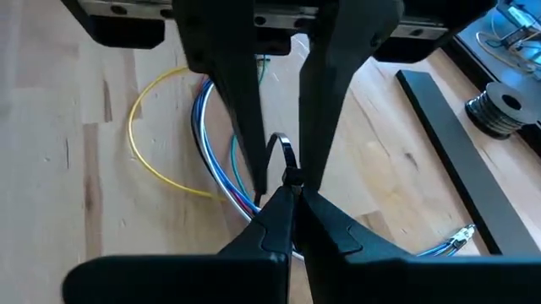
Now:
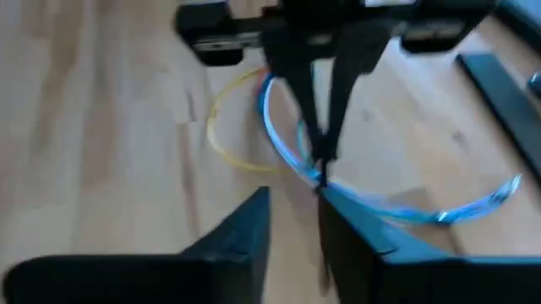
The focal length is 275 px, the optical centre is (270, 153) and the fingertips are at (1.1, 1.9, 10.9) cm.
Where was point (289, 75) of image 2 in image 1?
[218, 67]
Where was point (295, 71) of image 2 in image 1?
[230, 61]
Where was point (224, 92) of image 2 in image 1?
[150, 88]
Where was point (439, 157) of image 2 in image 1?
[392, 176]
